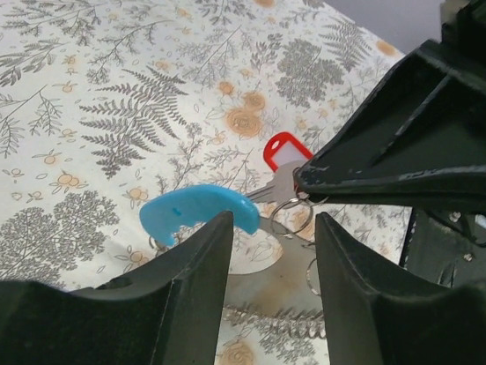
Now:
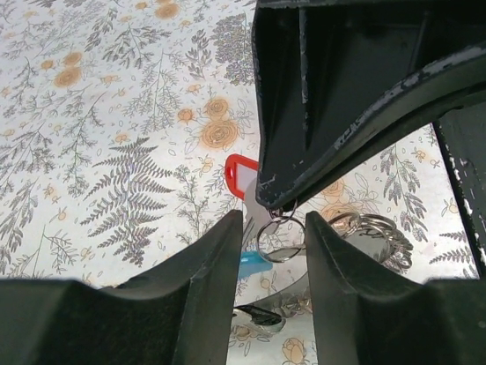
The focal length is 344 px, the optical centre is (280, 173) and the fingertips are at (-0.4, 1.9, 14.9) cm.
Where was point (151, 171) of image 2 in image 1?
[170, 110]
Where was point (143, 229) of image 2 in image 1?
[132, 151]
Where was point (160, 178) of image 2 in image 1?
[173, 121]
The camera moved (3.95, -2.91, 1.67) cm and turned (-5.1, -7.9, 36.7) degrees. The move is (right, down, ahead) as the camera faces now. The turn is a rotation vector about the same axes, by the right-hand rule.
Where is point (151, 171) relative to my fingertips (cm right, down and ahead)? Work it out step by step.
In image 1: (170, 110)
Lens distortion: small
Corrected for the turn = (170, 110) rotated by (5.1, 7.9, -36.7) degrees = (192, 145)
Disparity in x = 192 - 151 = 41 px
Pixels from centre = 192 - 280 = -88 px
Depth = (focal length × move right - pixels from centre × move ahead) / disparity = (344 × 3.95 - (-88) × 1.67) / 41 = (1358.8 - (-146.96)) / 41 = 1505.76 / 41 = 36.7 cm
Right of the camera = (x - centre x) × depth / focal length = (151 - 280) × 36.7 / 344 = -13.8 cm
Down from the camera = (y - centre y) × depth / focal length = (171 - 173) × 36.7 / 344 = -0.2 cm
Offset = (right, down, depth) - fingertips = (-13.8, -0.2, 36.7) - (-0.4, 1.9, 14.9) = (-13.4, -2.1, 21.8) cm
Between the fingers? no
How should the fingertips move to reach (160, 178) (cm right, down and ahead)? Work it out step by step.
In image 1: (173, 121)
Lens distortion: small
Corrected for the turn = (173, 121) rotated by (5.1, 7.9, -36.7) degrees = (201, 152)
Disparity in x = 201 - 160 = 41 px
Pixels from centre = 201 - 280 = -79 px
Depth = (focal length × move right - pixels from centre × move ahead) / disparity = (344 × 3.95 - (-79) × 1.67) / 41 = (1358.8 - (-131.93)) / 41 = 1490.73 / 41 = 36.4 cm
Right of the camera = (x - centre x) × depth / focal length = (160 - 280) × 36.4 / 344 = -12.7 cm
Down from the camera = (y - centre y) × depth / focal length = (178 - 173) × 36.4 / 344 = 0.5 cm
Offset = (right, down, depth) - fingertips = (-12.7, 0.5, 36.4) - (-0.4, 1.9, 14.9) = (-12.3, -1.4, 21.5) cm
Between the fingers? no
